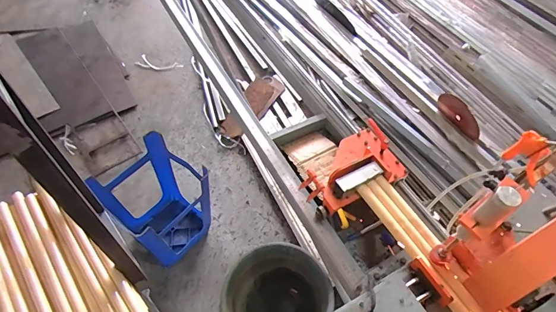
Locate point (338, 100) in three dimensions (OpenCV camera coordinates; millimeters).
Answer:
(364, -332, 2137)

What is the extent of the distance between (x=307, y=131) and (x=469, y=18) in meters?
2.002

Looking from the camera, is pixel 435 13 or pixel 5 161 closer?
pixel 5 161

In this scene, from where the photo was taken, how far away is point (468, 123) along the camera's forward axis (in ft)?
5.814

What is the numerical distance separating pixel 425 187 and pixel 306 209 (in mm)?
909

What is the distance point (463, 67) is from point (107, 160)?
2087 millimetres

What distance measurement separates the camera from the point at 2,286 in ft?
3.814

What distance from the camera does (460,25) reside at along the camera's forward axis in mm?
2374

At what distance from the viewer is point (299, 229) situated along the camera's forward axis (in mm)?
1639

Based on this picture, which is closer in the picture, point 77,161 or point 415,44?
point 77,161

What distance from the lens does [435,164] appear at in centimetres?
171.9

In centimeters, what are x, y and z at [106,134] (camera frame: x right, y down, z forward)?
(-95.3, -12.1, 199.0)

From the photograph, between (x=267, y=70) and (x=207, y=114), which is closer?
(x=207, y=114)

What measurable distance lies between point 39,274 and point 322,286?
1.004m

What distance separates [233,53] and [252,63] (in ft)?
0.653

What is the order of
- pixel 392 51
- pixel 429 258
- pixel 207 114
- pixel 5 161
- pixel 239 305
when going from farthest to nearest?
pixel 392 51
pixel 207 114
pixel 5 161
pixel 239 305
pixel 429 258

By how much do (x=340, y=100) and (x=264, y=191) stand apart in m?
0.757

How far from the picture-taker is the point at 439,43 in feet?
7.716

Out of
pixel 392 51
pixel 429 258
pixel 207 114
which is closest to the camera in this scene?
pixel 429 258

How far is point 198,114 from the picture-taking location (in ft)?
7.086

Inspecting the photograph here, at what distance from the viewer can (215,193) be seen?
177.1 centimetres

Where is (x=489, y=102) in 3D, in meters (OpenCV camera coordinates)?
(1.167, -0.296, 1.972)

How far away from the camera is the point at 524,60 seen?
6.860 ft
